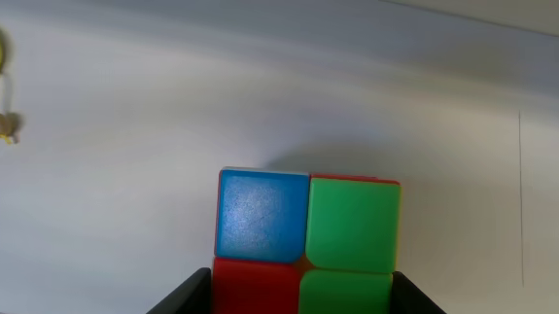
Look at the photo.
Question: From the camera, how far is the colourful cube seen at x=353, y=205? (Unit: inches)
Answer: 3.5 inches.

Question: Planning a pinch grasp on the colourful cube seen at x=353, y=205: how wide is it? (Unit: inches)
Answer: My estimate is 1.0 inches.

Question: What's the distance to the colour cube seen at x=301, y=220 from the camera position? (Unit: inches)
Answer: Depth: 3.6 inches.

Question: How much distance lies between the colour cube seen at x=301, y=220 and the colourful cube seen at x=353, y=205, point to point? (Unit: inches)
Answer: That's roughly 0.6 inches.

